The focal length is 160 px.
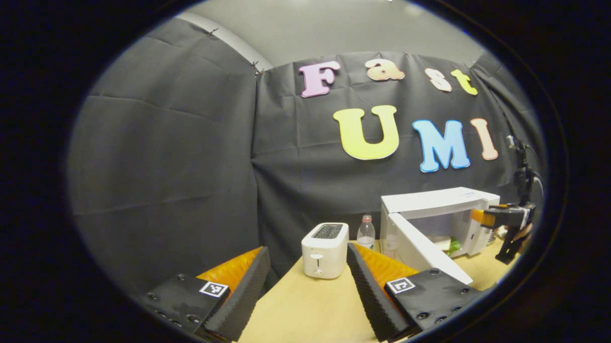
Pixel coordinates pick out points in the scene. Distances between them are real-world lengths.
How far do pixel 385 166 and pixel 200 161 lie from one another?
86.3 cm

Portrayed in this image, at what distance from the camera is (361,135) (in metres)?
0.773

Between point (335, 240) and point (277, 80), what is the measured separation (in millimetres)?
1223

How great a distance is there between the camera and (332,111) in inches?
33.65

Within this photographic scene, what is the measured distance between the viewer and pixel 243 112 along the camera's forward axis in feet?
2.868

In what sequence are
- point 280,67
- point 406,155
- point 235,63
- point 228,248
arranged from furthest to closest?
point 280,67
point 235,63
point 406,155
point 228,248

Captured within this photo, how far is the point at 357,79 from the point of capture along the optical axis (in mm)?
852

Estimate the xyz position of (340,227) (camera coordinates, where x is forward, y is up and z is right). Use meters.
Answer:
(0.569, -0.241, 0.134)

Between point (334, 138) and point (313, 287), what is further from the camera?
point (334, 138)

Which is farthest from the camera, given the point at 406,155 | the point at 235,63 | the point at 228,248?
the point at 235,63

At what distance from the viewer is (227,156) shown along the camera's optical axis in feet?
2.413

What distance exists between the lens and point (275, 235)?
33.89 inches

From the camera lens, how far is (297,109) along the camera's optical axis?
936 millimetres

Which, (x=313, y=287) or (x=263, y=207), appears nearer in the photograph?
(x=313, y=287)

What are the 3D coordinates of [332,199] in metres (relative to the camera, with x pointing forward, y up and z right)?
(0.779, -0.156, 0.135)

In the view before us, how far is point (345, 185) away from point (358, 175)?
86 millimetres

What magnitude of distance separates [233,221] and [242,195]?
16.6 centimetres

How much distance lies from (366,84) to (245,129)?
0.817 metres

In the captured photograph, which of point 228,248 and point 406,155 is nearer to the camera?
point 228,248

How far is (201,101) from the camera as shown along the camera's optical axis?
60.2 centimetres

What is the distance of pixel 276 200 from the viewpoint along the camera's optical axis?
85.7 cm

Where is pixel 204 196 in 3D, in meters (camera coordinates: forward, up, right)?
(0.579, -0.119, -0.429)

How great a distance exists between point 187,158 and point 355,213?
0.820 m
